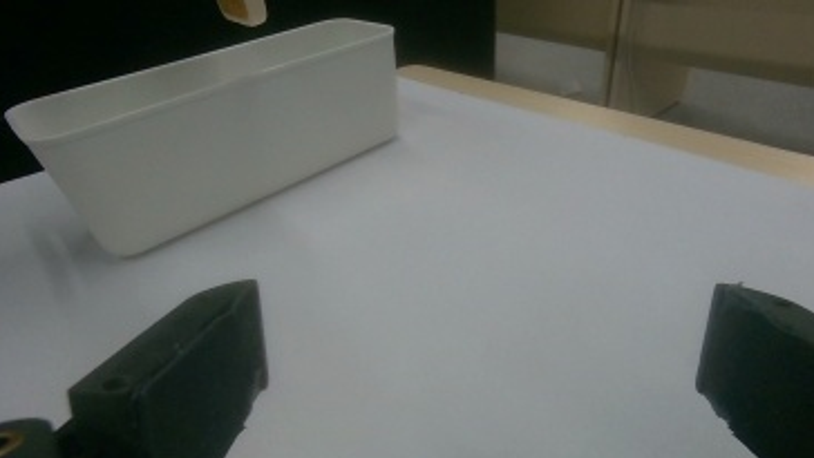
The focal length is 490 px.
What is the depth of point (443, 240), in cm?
32.9
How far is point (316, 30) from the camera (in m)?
0.455
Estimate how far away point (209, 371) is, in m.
0.072
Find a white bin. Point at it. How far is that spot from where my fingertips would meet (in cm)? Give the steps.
Where the fingertips would meet: pixel (473, 296), depth ≈ 11.2 cm
White bin: pixel (164, 144), depth ≈ 31.7 cm
Ahead = object depth − fingertip depth = 31.7 − 11.2 = 20.5 cm
Right of the fingertips ≈ -18.7 cm
Down from the fingertips ≈ -8.8 cm
Straight-line distance = √(ahead² + right² + down²) = √(20.5² + (-18.7)² + (-8.8)²) = 29.1 cm
